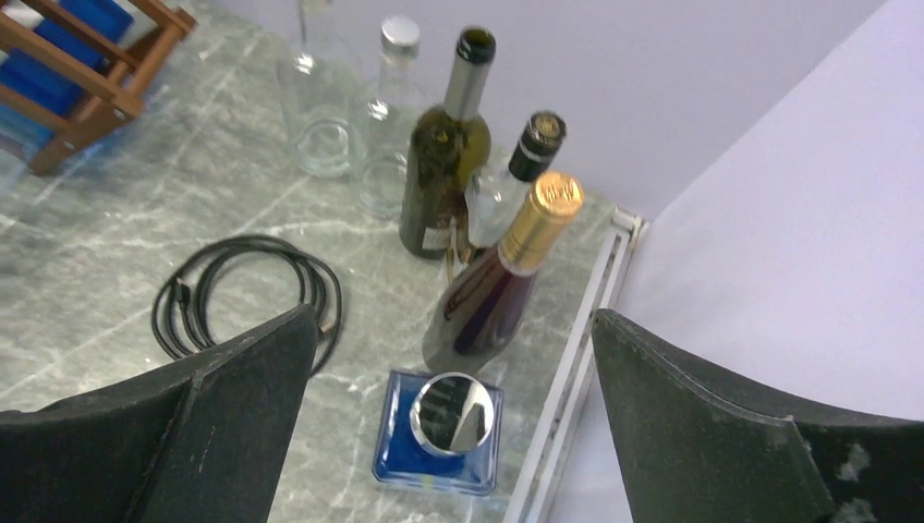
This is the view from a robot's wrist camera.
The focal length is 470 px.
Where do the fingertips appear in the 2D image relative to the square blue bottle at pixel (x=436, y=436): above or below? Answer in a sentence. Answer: The fingertips appear above the square blue bottle at pixel (x=436, y=436) in the 2D image.
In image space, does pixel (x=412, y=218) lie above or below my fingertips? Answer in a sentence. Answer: In the picture, pixel (x=412, y=218) is above the fingertips.
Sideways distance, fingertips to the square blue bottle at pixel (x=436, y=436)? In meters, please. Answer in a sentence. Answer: The horizontal offset in the image from the tool tip to the square blue bottle at pixel (x=436, y=436) is 0.010 m to the left.
